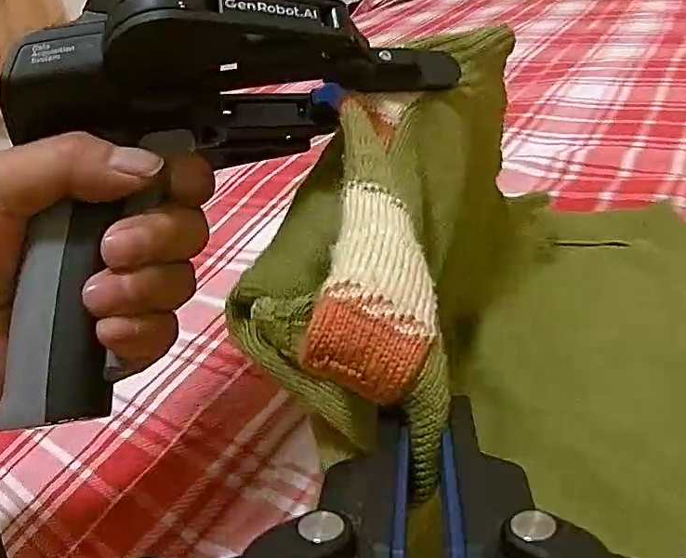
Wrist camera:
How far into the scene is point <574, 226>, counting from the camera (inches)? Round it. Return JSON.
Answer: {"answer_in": 13}
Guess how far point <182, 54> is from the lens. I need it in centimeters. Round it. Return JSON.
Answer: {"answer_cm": 16}
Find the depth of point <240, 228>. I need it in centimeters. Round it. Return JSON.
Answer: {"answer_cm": 49}
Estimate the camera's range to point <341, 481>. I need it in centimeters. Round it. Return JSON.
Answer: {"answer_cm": 10}
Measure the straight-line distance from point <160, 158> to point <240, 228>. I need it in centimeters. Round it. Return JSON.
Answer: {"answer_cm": 32}
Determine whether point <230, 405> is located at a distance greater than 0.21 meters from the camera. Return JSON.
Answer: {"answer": true}
